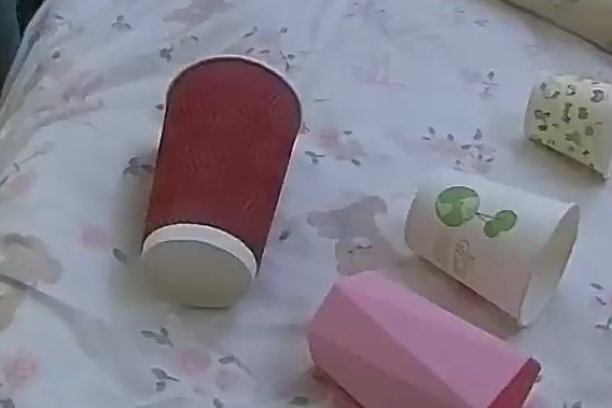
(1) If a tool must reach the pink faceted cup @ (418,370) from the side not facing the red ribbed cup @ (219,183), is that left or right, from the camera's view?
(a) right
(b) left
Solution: a
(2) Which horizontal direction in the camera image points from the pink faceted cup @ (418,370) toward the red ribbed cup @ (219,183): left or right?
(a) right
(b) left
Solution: b
